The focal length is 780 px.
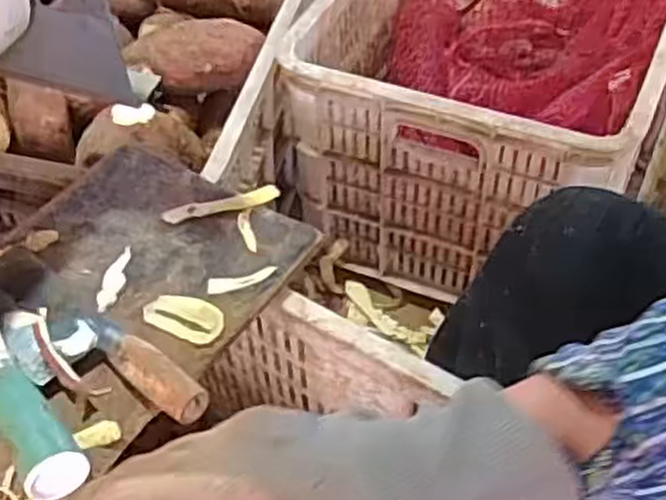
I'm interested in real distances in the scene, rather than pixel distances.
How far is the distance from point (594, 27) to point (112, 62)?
0.640m

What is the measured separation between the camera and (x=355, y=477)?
0.255m

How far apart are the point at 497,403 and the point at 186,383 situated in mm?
259

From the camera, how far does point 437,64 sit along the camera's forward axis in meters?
0.968

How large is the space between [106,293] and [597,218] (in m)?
0.350

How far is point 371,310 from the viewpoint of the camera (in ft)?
3.060

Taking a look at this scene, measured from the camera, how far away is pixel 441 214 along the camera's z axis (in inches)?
33.02

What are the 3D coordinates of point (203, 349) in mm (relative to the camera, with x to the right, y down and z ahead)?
(-91, 72, 547)

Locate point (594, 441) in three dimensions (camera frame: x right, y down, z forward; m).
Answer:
(0.095, 0.070, 0.276)

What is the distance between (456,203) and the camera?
0.818m

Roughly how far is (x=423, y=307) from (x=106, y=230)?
1.400 feet

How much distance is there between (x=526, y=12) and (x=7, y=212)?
77.2 centimetres

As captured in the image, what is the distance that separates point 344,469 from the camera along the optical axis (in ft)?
0.842

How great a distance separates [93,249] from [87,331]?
0.092 meters

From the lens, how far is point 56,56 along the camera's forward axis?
1.968 feet

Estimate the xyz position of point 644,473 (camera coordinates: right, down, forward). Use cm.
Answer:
(11.8, 8.5, 28.7)

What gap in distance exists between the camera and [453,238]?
853mm

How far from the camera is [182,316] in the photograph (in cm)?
56.7
